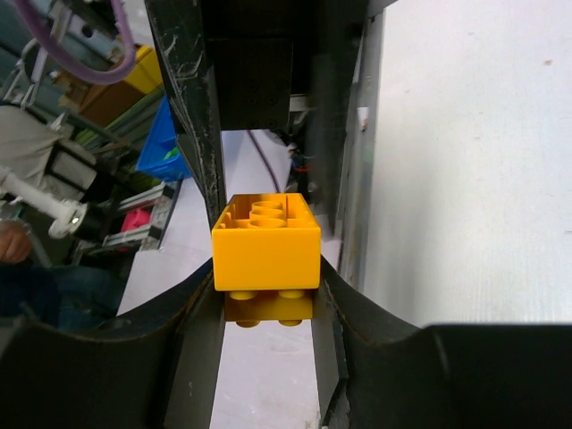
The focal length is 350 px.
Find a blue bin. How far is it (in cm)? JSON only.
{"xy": [172, 169], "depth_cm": 81.9}
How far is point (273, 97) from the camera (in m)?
0.180
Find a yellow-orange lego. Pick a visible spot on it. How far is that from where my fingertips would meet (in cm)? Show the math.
Where the fingertips would meet: at (271, 258), depth: about 14.9 cm
Yellow-orange lego: at (264, 232), depth: about 10.1 cm
Ahead = object depth - fingertip depth = 10.1 - 14.9 = -4.8 cm
Right of the fingertips: about 0.0 cm
Down from the fingertips: about -1.3 cm
Distance = sqrt(ahead^2 + right^2 + down^2) = sqrt((-4.8)^2 + 0.0^2 + (-1.3)^2) = 5.0 cm
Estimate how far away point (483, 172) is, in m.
0.380
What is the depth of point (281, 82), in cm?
17.4
